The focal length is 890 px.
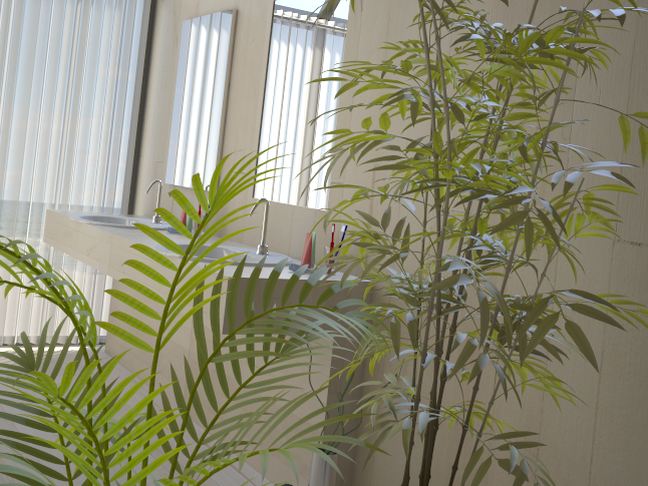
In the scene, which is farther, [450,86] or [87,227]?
[87,227]

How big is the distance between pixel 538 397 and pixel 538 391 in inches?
0.6

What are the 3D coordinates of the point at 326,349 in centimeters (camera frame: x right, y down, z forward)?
(1, 35, 299)

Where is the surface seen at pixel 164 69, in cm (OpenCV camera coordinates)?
(-90, -97, 496)

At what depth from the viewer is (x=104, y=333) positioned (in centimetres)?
517

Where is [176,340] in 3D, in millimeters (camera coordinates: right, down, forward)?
(-676, 441, 4160)

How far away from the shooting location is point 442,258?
1.73 meters

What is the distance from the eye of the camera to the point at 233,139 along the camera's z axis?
160 inches

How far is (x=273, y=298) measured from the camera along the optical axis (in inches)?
111

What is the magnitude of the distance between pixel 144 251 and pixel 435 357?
2.42 feet

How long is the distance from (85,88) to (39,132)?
35cm

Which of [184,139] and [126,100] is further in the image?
[126,100]

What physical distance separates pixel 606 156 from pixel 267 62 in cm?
201

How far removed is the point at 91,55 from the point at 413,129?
269 centimetres

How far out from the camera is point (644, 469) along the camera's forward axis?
2017mm

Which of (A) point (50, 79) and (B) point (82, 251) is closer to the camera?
(B) point (82, 251)

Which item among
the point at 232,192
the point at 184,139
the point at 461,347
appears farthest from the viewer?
the point at 184,139

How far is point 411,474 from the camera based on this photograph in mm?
2774

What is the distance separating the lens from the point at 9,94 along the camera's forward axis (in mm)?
4732

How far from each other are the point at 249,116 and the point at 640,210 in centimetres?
223

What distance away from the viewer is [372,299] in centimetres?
301

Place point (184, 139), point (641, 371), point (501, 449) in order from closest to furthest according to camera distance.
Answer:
1. point (501, 449)
2. point (641, 371)
3. point (184, 139)

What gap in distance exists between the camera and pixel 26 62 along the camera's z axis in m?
4.75
